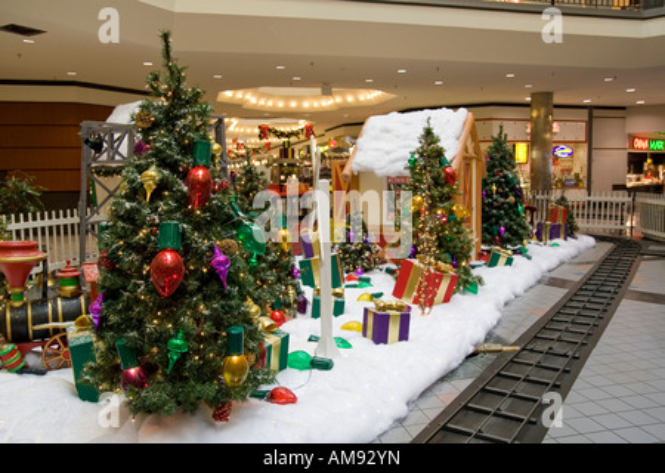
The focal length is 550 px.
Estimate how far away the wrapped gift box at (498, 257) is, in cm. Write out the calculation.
Edge pixels: (488, 258), (513, 258)
Actual span ≈ 38.2 cm
Apparent span = 513 − 488 = 25 px
Depth = focal length × actual span / apparent span = 550 × 38.2 / 25 = 840.4 cm
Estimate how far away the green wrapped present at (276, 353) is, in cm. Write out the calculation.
Edge pixels: (276, 329), (276, 372)
Actual span ≈ 32.3 cm
Apparent span = 372 − 329 = 43 px
Depth = focal length × actual span / apparent span = 550 × 32.3 / 43 = 413.1 cm
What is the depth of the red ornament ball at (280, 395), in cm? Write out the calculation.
Edge pixels: (266, 398), (297, 398)
Actual span ≈ 20.4 cm
Apparent span = 297 − 266 = 31 px
Depth = focal length × actual span / apparent span = 550 × 20.4 / 31 = 361.9 cm
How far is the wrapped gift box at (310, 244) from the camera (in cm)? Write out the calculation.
Edge pixels: (312, 231), (312, 258)
Actual span ≈ 32.0 cm
Apparent span = 258 − 231 = 27 px
Depth = focal length × actual span / apparent span = 550 × 32.0 / 27 = 651.9 cm
